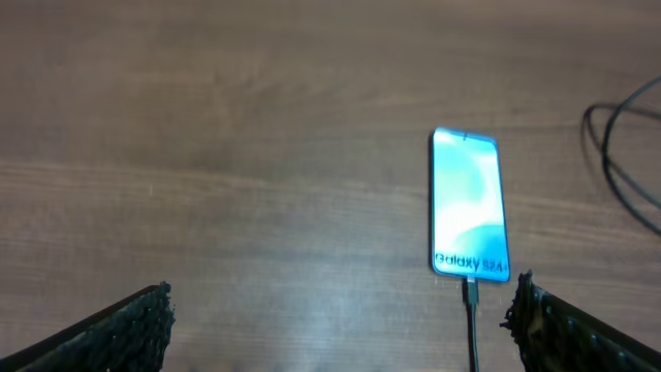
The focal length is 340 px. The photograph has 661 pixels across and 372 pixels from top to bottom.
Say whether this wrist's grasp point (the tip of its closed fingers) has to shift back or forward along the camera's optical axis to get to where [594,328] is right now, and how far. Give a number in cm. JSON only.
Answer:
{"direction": "back", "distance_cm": 2.4}

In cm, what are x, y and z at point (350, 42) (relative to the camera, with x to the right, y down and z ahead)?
(2.4, -18.2, 42.4)

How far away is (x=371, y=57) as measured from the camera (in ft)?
1.37

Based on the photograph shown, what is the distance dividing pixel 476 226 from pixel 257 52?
310mm

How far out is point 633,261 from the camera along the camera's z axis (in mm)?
340

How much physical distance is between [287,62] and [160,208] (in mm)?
216

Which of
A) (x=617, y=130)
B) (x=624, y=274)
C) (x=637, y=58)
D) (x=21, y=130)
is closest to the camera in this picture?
(x=21, y=130)

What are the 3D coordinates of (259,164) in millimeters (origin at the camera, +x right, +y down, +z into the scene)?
(-70, -22, 330)

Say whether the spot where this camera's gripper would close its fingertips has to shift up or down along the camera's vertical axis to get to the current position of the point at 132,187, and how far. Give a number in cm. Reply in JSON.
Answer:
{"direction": "up", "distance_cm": 3.3}

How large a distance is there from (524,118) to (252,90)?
0.33 meters

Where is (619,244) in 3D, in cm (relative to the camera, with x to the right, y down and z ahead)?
(30.1, 6.0, 34.7)

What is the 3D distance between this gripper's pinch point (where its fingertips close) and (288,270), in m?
0.20

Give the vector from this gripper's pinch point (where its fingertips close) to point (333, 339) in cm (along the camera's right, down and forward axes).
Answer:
(0.2, 9.0, 17.6)

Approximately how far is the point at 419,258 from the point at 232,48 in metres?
0.31

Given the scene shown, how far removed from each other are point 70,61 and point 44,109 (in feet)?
0.21

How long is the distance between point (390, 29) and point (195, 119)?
0.28 m

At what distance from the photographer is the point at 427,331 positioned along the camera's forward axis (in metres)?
0.28

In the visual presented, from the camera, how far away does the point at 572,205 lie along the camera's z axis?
1.184 ft

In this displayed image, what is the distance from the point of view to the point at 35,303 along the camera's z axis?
25.3 centimetres

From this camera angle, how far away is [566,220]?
35.1cm

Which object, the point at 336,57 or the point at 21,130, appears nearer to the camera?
the point at 21,130

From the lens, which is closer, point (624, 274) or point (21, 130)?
point (21, 130)

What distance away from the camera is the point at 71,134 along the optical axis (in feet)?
1.04

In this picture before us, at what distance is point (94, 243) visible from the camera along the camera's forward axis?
0.28m

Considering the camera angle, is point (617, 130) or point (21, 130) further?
point (617, 130)

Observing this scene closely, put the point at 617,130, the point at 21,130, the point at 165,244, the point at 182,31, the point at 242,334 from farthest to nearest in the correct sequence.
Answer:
the point at 617,130, the point at 182,31, the point at 21,130, the point at 165,244, the point at 242,334

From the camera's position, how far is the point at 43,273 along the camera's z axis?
0.863ft
